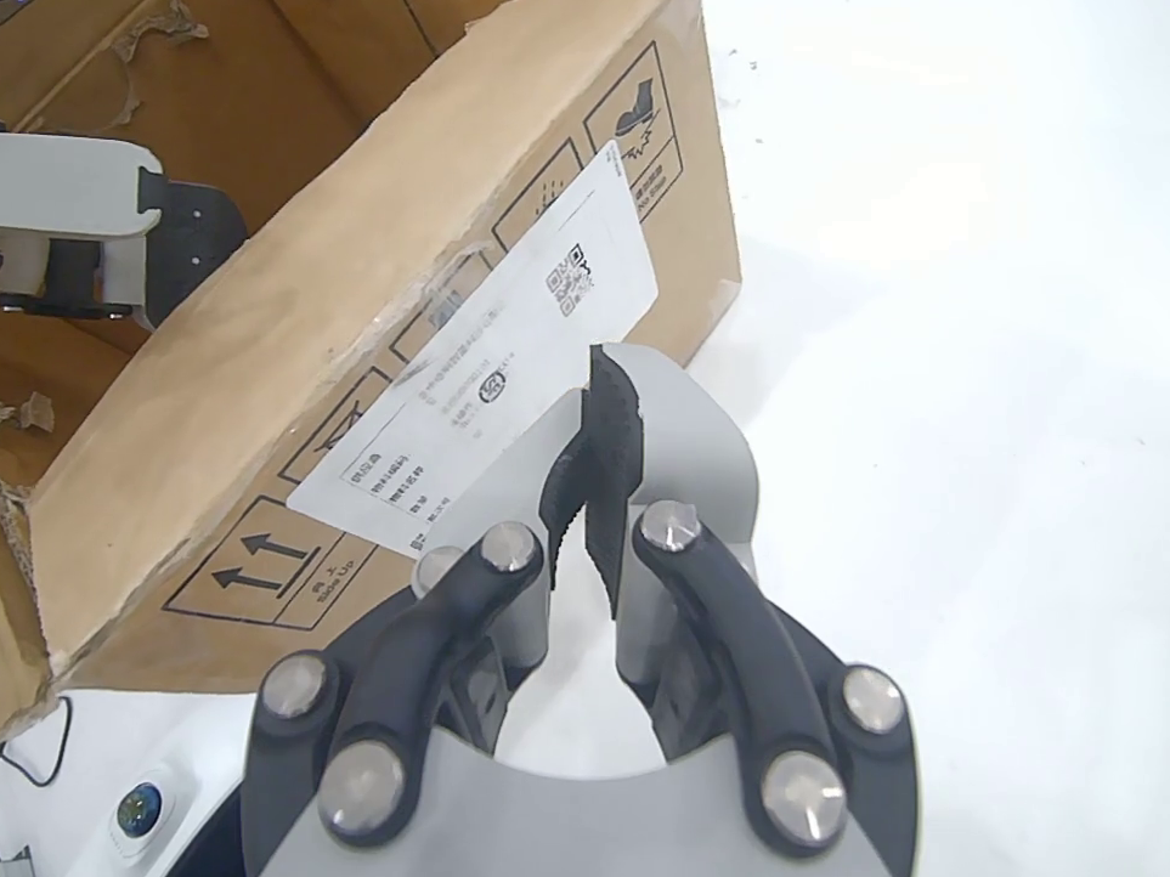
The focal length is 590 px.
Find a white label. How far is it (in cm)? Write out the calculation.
Location: (577, 279)
Endpoints: (352, 532), (637, 216)
Apparent span = sqrt((637 - 352)**2 + (532 - 216)**2) = 426 px
Actual span ~ 12.6 cm
Depth = focal length * actual span / apparent span = 590 * 12.6 / 426 = 17.5 cm
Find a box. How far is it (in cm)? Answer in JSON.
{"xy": [356, 52], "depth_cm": 29.9}
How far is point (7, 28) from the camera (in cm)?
22.3
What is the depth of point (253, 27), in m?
0.30
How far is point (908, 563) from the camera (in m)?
0.22
